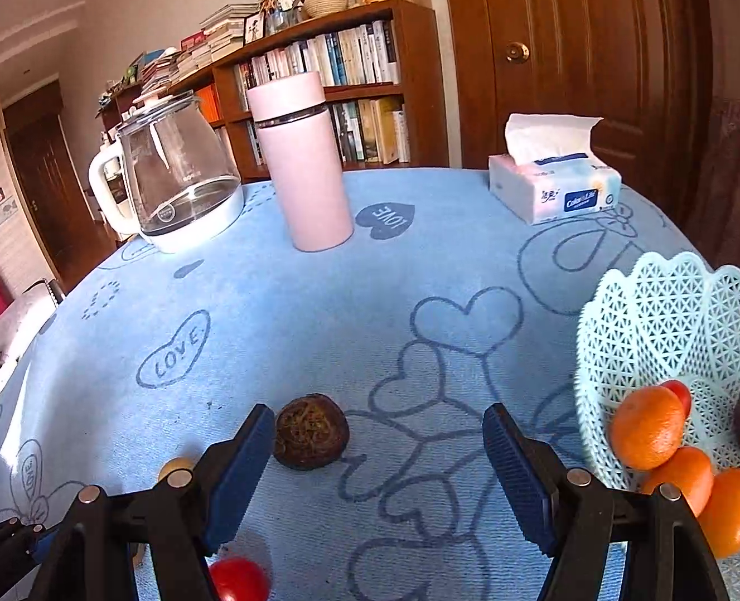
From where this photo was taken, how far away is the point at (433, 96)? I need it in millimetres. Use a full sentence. Seen from the camera, the point at (433, 96) lies at a depth of 904 millimetres.
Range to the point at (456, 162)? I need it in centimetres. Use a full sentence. The estimated depth of the point at (456, 162) from the camera is 109.4 centimetres.
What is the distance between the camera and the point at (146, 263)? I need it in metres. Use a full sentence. The depth of the point at (146, 263) is 0.363 metres.
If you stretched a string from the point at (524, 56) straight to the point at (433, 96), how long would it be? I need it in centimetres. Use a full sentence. The point at (433, 96) lies at a distance from the point at (524, 56) of about 32.0 centimetres.
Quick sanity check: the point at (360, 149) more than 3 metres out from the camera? No.
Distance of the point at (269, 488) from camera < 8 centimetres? No.
